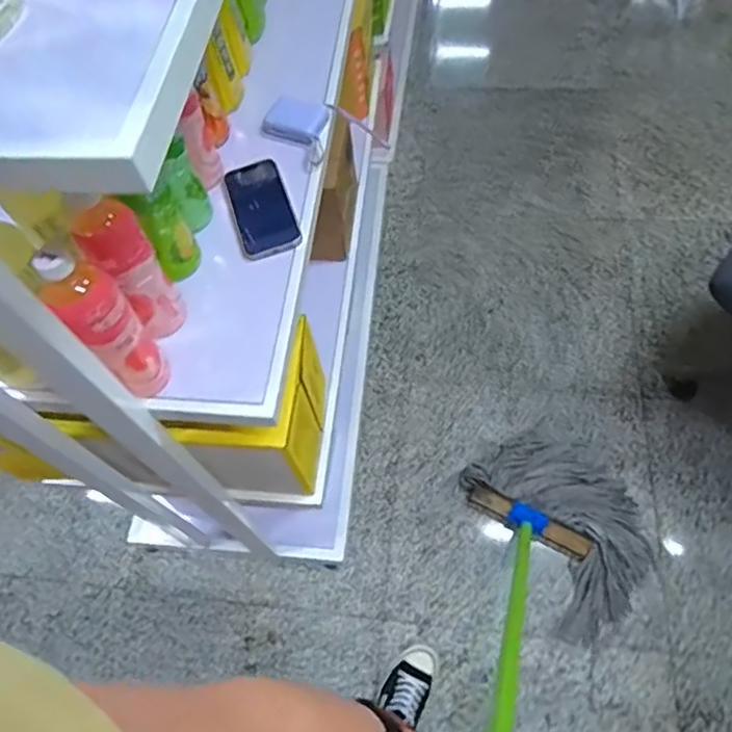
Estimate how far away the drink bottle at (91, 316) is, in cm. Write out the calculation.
Edge pixels: (36, 253), (167, 383)
True span ≈ 18.7 cm
Span in pixels = √((167 − 36)² + (383 − 253)²) = 185 px
Focal length ≈ 600 px
Distance from the camera = focal length × true span / span in pixels = 600 × 18.7 / 185 = 60.6 cm
